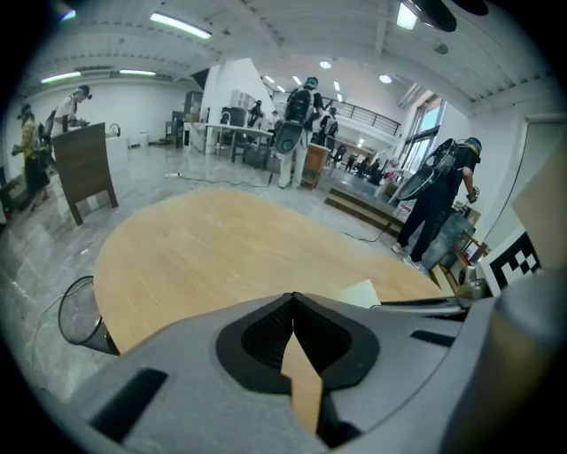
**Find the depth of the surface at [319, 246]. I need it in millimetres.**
321

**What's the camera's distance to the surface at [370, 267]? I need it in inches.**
12.0

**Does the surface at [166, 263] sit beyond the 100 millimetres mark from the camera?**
yes

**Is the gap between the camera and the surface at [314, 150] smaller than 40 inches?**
no

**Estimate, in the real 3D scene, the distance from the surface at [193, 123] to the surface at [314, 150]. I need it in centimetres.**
314.6

